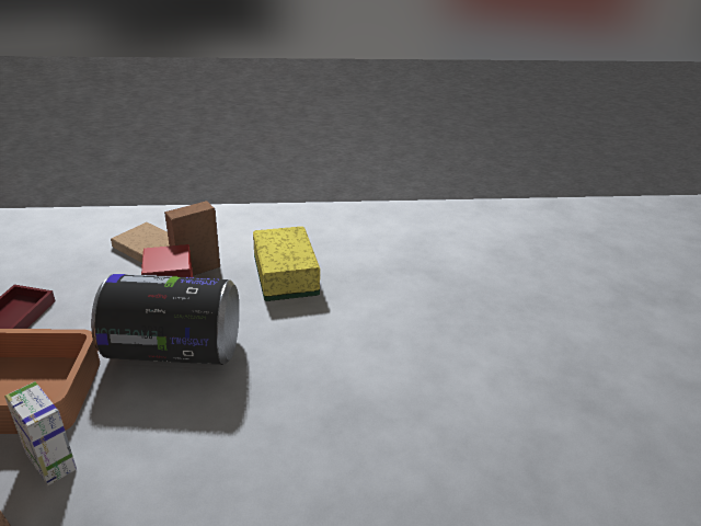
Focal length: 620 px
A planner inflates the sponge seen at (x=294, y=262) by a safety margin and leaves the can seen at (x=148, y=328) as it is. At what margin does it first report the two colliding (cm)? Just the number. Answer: 5
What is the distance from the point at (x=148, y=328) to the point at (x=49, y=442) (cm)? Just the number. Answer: 11
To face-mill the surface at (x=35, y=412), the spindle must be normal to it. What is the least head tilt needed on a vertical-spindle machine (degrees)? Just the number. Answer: 0
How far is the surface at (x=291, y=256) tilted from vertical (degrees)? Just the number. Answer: 90
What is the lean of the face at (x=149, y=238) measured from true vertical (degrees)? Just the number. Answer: 90
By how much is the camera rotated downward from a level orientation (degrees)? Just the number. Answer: 33
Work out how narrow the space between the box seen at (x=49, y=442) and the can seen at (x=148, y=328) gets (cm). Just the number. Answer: 7
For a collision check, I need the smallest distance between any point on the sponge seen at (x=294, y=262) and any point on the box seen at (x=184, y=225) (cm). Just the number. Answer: 4
